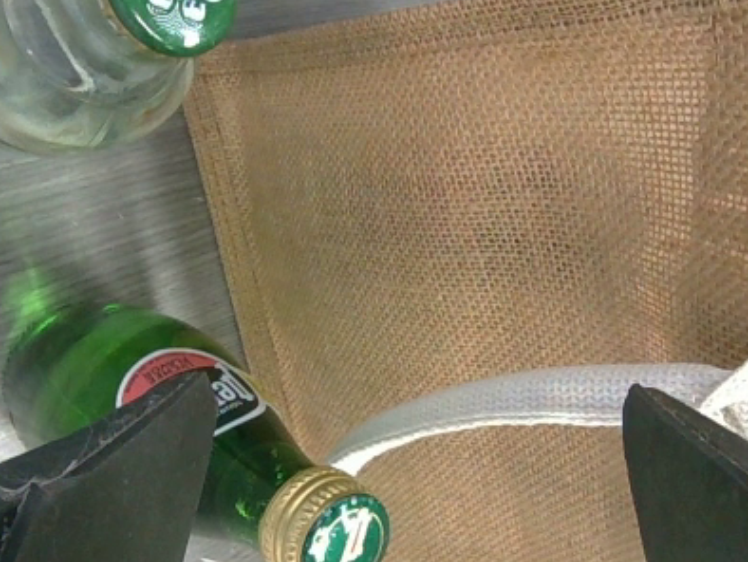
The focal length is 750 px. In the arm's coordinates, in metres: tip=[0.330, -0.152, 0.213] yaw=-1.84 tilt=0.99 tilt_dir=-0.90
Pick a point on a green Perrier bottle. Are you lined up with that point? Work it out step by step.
Green Perrier bottle: at (82, 361)
Going straight down, the gripper lands at: (152, 313)
Error right in the image ≈ -0.024 m
Error up in the image ≈ -0.012 m
Image right, in the arm's axes = (cos(yaw), sin(yaw)) = (cos(-1.84), sin(-1.84)) = (-0.266, -0.964)
Image up, in the arm's axes = (-sin(yaw), cos(yaw)) = (0.964, -0.266)
Move = error right × image right + error up × image up = -0.024 × (-0.266, -0.964) + (-0.012) × (0.964, -0.266) = (-0.005, 0.026) m
Goal = tip + move = (0.330, -0.152) + (-0.005, 0.026) = (0.325, -0.126) m
Distance to move = √((-0.005)² + 0.026²) = 0.026 m
Lined up (within 0.02 m)? 0.026 ≥ 0.02, so no
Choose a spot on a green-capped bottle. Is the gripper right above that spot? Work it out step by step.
Green-capped bottle: at (40, 29)
Going straight down, the gripper lands at: (152, 313)
Error right in the image ≈ -0.048 m
Error up in the image ≈ 0.073 m
Image right, in the arm's axes = (cos(yaw), sin(yaw)) = (cos(-1.84), sin(-1.84)) = (-0.266, -0.964)
Image up, in the arm's axes = (-sin(yaw), cos(yaw)) = (0.964, -0.266)
Move = error right × image right + error up × image up = -0.048 × (-0.266, -0.964) + 0.073 × (0.964, -0.266) = (0.083, 0.027) m
Goal = tip + move = (0.330, -0.152) + (0.083, 0.027) = (0.413, -0.125) m
Distance to move = √(0.083² + 0.027²) = 0.087 m
Lined up (within 0.02 m)? 0.087 ≥ 0.02, so no
